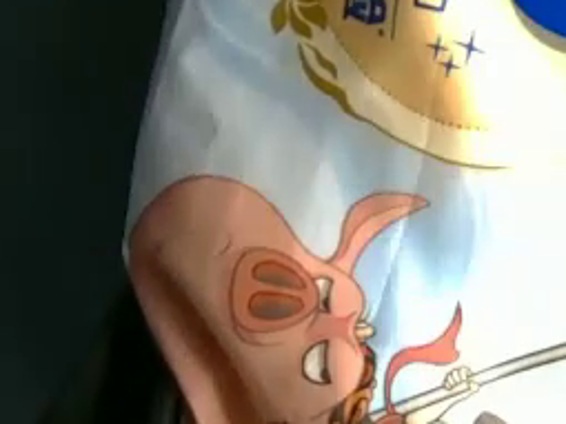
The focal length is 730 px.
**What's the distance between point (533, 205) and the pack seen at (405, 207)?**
1.5 cm

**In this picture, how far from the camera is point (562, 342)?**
8.6 cm

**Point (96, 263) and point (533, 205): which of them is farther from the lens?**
point (96, 263)

